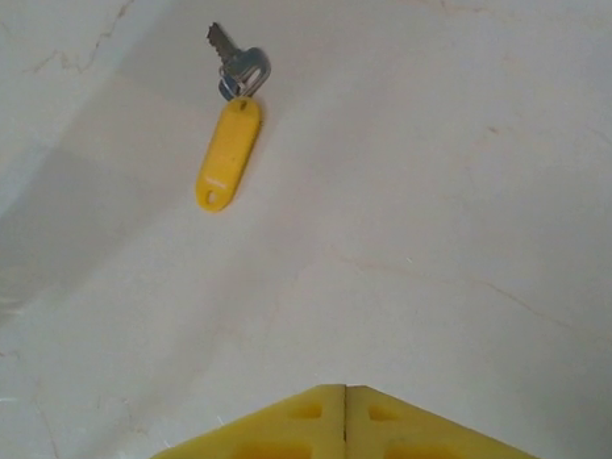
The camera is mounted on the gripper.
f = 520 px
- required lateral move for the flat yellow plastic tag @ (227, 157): left
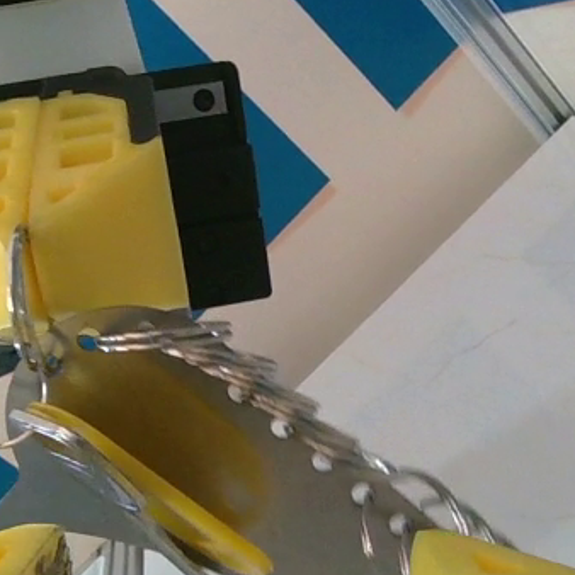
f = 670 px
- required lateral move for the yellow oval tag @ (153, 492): left
